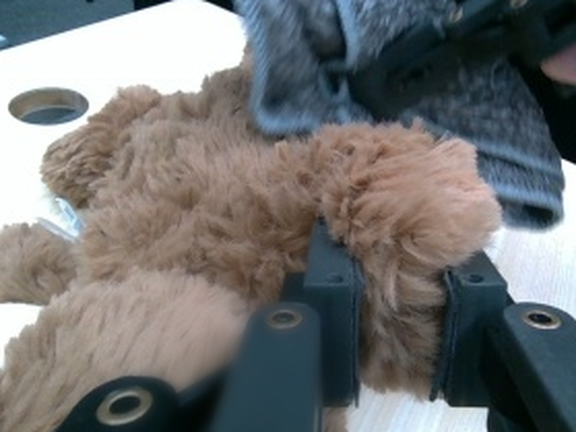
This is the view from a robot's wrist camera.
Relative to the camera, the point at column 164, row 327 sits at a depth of 9.9cm.
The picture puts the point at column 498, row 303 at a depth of 7.6cm.
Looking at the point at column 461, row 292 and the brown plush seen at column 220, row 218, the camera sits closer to the point at column 461, row 292.
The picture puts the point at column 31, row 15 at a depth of 177.0cm.
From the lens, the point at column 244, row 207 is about 12.2cm away.
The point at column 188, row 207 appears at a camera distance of 13.7cm.
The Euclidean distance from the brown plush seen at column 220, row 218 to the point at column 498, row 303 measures 7.6cm.
